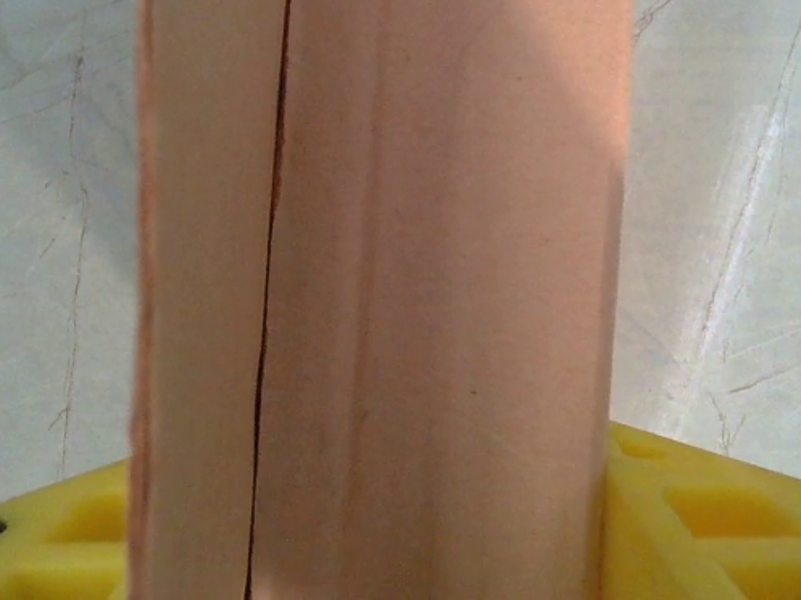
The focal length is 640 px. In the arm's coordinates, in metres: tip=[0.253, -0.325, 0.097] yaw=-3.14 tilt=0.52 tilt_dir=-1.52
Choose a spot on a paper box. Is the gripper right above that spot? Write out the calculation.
Paper box: at (390, 215)
Spot straight below the gripper: (418, 454)
Gap right in the picture ~ -0.002 m
Gap up in the picture ~ 0.033 m
Picture right, in the arm's axes = (cos(yaw), sin(yaw)) = (cos(-3.14), sin(-3.14)) = (-1.000, -0.002)
Picture up, in the arm's axes = (-sin(yaw), cos(yaw)) = (0.002, -1.000)
Move = gap right * picture right + gap up * picture up = -0.002 * (-1.000, -0.002) + 0.033 * (0.002, -1.000) = (0.002, -0.033) m
Target = tip + move = (0.253, -0.325) + (0.002, -0.033) = (0.255, -0.358) m
Distance to move = sqrt(0.002**2 + (-0.033)**2) = 0.033 m
Lined up (within 0.02 m)? 0.033 >= 0.02, so no
